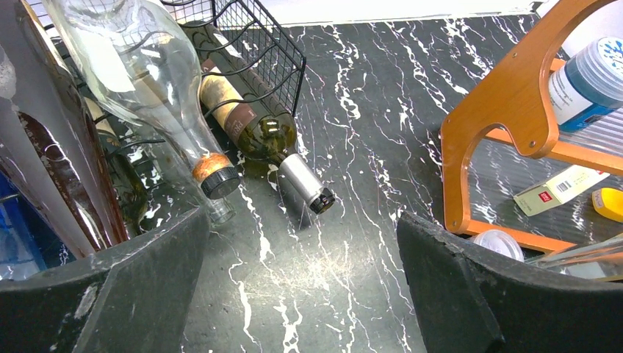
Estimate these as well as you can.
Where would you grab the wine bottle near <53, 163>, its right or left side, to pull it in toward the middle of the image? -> right
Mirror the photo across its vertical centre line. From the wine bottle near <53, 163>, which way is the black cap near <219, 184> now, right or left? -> left
